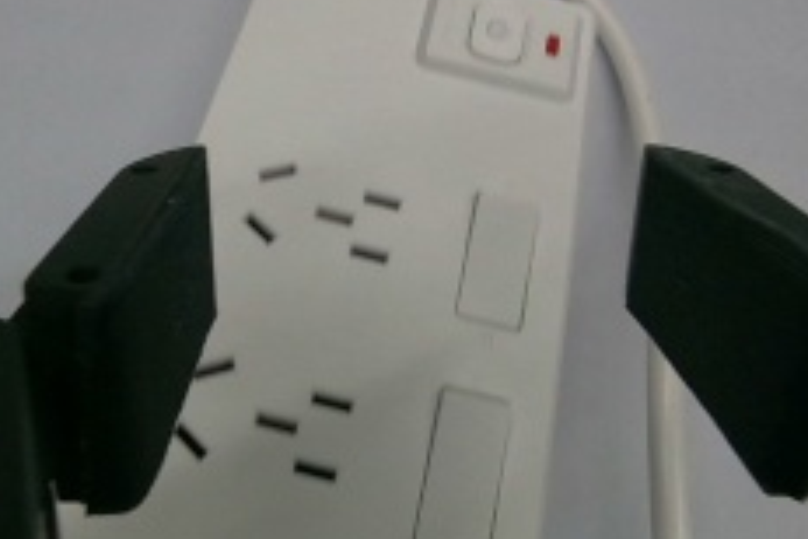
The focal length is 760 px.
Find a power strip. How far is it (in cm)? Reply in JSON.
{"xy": [344, 502], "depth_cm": 13.5}
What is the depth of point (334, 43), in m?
0.181
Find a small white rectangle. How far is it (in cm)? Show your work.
Position in the image: (470, 435)
Endpoints: (427, 471), (497, 482)
Size in pixels = √((497 − 427)² + (482 − 471)²) = 71 px
Physical size ≈ 1.3 cm
Distance = focal length × physical size ÷ size in pixels = 760 × 1.3 ÷ 71 = 13.9 cm
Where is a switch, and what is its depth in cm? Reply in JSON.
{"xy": [501, 26], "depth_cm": 18.5}
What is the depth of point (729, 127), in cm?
21.2
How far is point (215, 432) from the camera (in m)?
0.139
